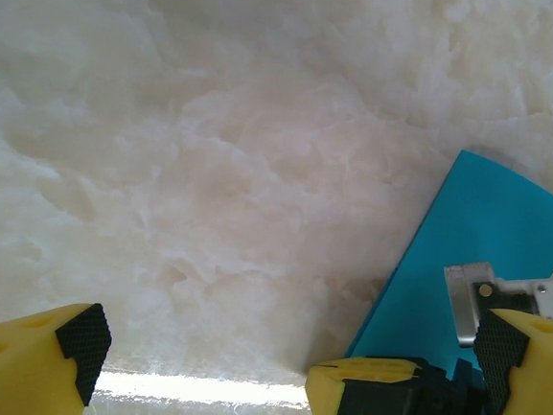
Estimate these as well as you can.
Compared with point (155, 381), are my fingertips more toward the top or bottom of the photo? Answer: Top
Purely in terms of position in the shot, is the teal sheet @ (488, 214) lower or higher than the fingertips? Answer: Higher
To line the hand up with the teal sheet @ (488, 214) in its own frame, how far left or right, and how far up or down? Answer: Right: 5.8 inches; down: 2.8 inches
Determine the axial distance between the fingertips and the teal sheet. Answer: 7.0 inches
